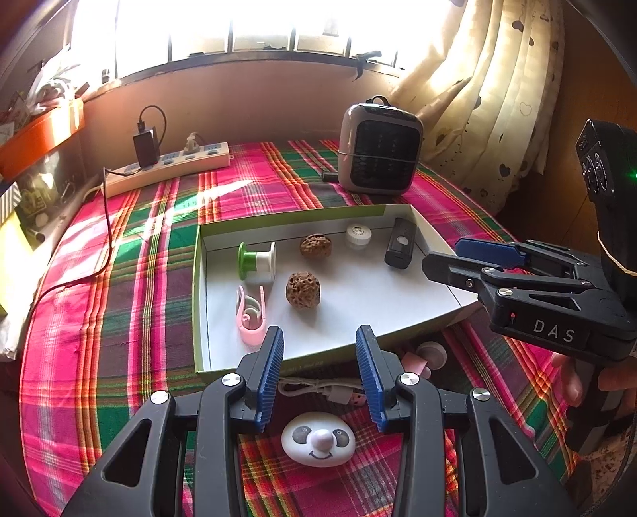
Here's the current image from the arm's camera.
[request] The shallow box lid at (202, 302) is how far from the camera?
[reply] about 179 mm
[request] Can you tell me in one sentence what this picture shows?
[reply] A gripper reaches toward a shallow box of small objects on a brightly coloured plaid tablecloth, while a hand holds another gripper-like device on the right near a sunlit window.
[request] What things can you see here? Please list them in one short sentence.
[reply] I can see a shallow box, two brown walnut-like balls, a green and white spool-like item, a pink item, a small black device, a white smiling face, a power strip, a plaid cloth and a curtain.
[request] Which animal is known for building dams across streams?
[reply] The beaver
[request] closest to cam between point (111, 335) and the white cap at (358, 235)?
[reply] point (111, 335)
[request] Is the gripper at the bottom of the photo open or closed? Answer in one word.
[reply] Open
